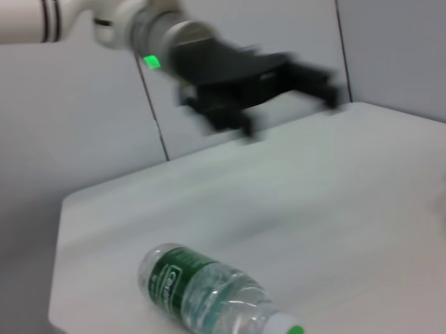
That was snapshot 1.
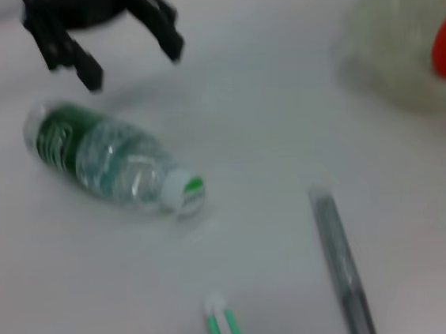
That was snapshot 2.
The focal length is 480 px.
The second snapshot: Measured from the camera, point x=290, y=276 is 31.1 cm away.
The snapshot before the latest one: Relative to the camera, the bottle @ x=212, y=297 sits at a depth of 37.6 cm.
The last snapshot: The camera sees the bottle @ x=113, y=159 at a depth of 35.9 cm.
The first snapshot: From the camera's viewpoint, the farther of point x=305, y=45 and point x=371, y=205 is point x=305, y=45.
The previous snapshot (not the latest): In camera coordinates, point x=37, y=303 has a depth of 91.5 cm.
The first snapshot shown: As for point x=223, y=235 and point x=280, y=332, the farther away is point x=223, y=235.
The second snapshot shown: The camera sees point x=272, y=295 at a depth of 30.3 cm.
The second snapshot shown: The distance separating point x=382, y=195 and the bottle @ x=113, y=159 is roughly 20.1 cm.
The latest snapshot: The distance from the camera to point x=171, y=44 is 41.7 cm.
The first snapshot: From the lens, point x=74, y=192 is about 86.7 cm away.
